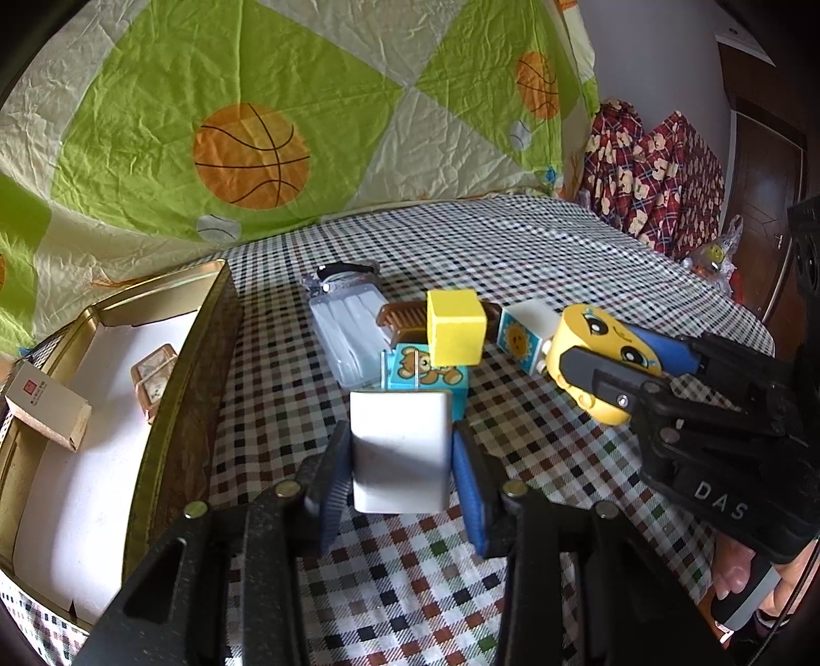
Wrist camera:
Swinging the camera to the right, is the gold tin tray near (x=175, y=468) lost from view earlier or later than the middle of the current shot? Earlier
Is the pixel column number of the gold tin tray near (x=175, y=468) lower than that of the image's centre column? Yes
